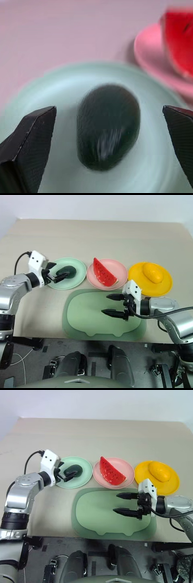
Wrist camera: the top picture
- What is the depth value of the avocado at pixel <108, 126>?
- About 11.6 centimeters.
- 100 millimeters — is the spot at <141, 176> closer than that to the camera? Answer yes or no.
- No.
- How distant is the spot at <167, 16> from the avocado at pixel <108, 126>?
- About 14.6 centimeters.
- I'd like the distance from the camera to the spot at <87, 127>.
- About 12.1 centimeters.
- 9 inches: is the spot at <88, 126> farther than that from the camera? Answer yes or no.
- No.
